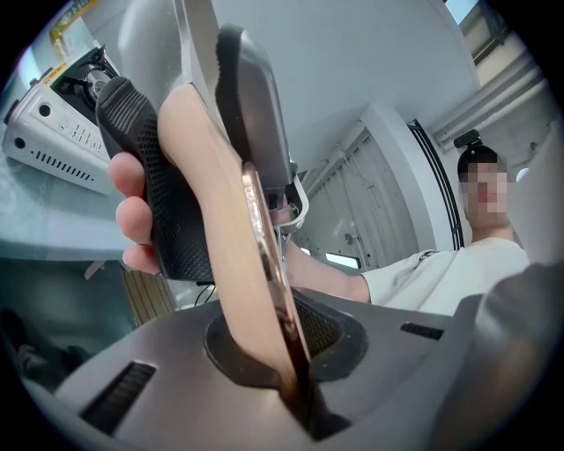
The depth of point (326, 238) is 3380 millimetres.
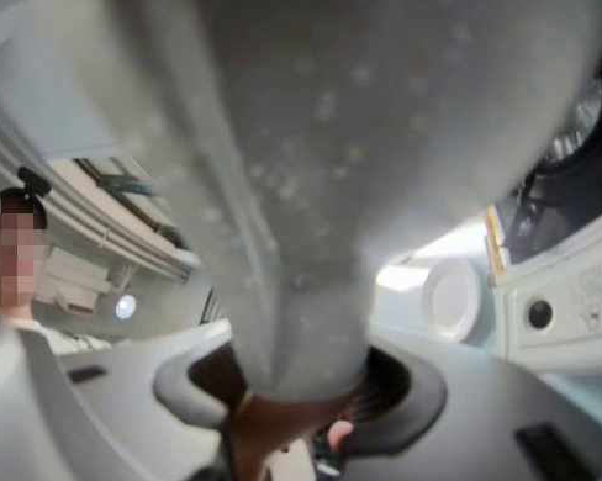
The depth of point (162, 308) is 5301 millimetres.
